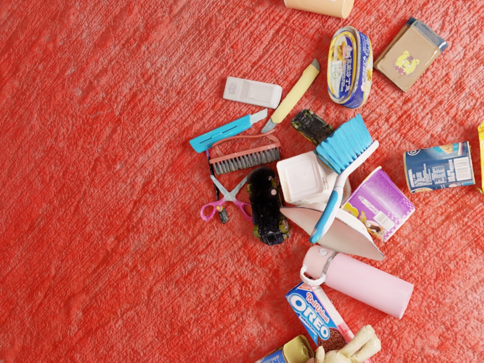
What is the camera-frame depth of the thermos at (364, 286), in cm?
85.1
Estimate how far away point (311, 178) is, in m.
0.810
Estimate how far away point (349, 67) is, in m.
0.863
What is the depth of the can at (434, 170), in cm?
81.6
